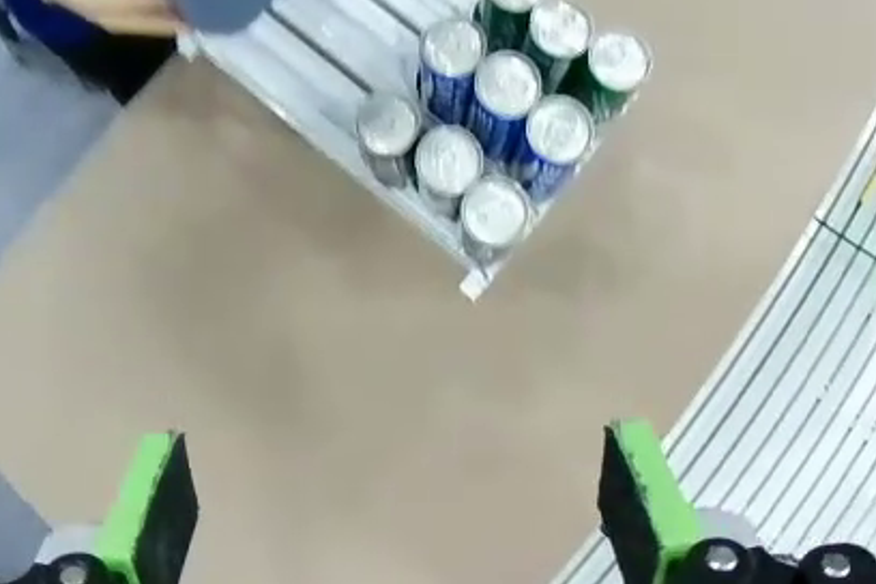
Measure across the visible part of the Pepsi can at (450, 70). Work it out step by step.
Actual span ≈ 4.2 cm
Opposite edges: (420, 66), (473, 74)
Span in the image = √((473 − 420)² + (74 − 66)²) = 54 px
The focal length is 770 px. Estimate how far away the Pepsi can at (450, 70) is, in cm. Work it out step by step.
Depth = focal length × actual span ÷ span in the image = 770 × 4.2 ÷ 54 = 59.9 cm
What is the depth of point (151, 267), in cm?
70.5
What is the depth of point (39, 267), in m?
0.708
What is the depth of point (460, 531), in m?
0.652
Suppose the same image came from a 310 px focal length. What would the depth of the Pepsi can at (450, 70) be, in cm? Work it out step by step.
Depth = focal length × actual span ÷ span in the image = 310 × 4.2 ÷ 54 = 24.1 cm
